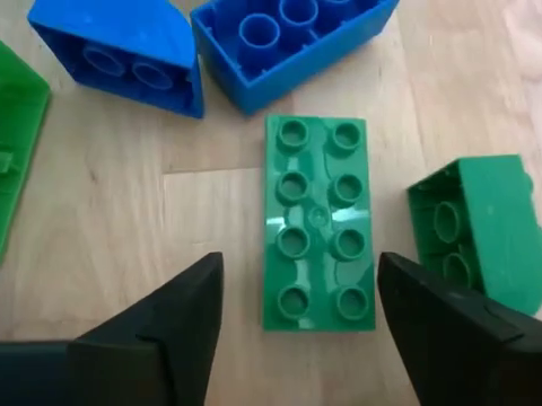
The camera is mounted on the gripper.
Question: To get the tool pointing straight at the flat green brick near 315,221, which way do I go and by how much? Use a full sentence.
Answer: Depth aside, aligning with the flat green brick near 315,221 needs a move of 0.3 centimetres right and 1.5 centimetres up.

